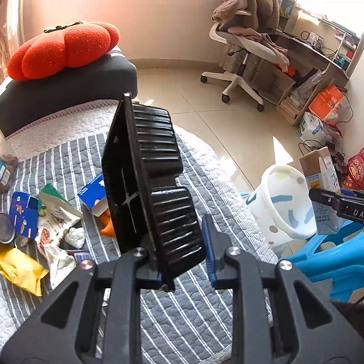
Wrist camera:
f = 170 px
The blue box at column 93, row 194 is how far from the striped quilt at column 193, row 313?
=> ~240 mm
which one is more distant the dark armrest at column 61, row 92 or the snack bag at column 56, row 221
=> the dark armrest
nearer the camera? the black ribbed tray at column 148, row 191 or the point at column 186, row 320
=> the black ribbed tray at column 148, row 191
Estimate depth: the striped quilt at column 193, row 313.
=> ~204 mm
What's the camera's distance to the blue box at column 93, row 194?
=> ~246 mm
